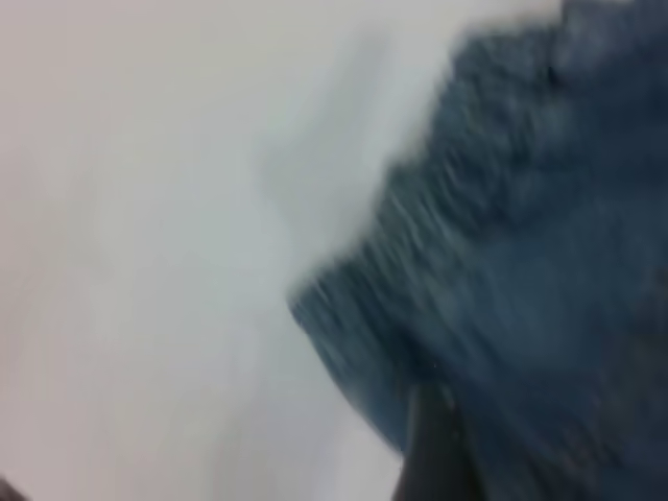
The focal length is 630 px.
In terms of depth, which comes first from the camera: the point at 108,279 or the point at 268,266? Answer: point at 268,266
What is the depth value of the point at 90,150 (cm)? Number only. Answer: 48.9
The point at 77,84 is how far from the point at 50,30 (cm)? Number only. Answer: 6.2
